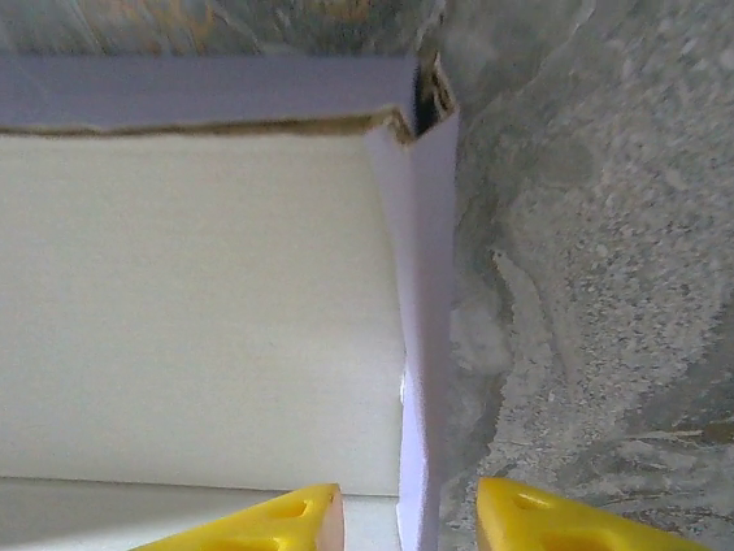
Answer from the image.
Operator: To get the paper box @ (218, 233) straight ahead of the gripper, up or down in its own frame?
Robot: up
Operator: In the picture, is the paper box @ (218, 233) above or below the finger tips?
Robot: above
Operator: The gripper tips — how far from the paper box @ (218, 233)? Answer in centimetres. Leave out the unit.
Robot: 7.4
